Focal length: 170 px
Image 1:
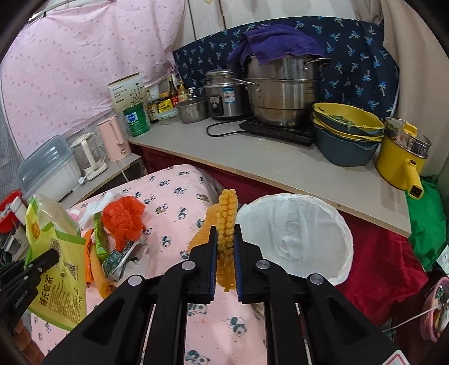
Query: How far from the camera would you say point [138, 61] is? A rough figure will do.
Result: 847 mm from the camera.
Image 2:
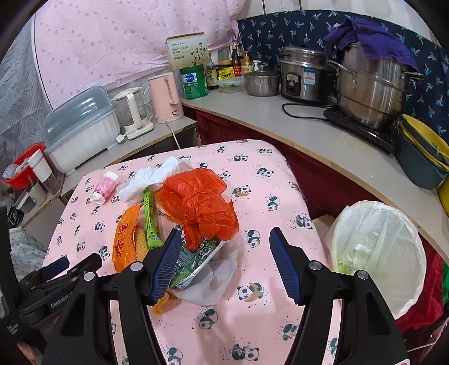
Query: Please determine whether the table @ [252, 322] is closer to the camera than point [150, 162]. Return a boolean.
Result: True
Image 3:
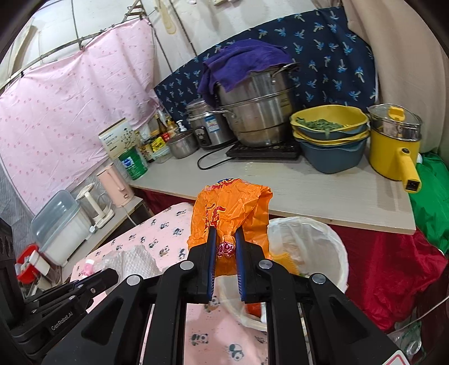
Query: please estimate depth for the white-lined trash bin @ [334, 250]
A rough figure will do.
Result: 280 mm, roughly.
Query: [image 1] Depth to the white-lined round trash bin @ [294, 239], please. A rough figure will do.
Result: 436 mm from the camera.
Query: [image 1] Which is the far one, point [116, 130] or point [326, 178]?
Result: It would be point [116, 130].
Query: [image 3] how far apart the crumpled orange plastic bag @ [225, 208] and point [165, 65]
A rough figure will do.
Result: 1429 mm or so.
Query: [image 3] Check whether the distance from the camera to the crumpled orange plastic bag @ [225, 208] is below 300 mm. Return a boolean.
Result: True
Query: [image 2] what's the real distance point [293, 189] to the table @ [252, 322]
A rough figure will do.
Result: ~256 mm
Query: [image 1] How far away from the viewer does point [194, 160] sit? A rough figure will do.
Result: Close to 577 mm.
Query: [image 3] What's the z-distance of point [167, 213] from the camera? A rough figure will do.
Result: Estimated at 595 mm.
